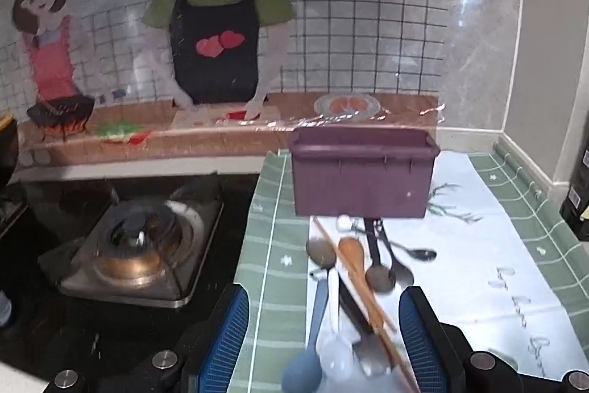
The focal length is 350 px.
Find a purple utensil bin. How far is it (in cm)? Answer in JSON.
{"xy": [363, 172], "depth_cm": 44.4}
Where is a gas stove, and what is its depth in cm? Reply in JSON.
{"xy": [88, 275], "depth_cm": 36.6}
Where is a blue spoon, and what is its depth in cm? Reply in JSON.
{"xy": [303, 372], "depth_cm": 29.0}
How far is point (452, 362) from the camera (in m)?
0.074
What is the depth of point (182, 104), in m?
0.600
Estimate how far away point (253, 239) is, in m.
0.431
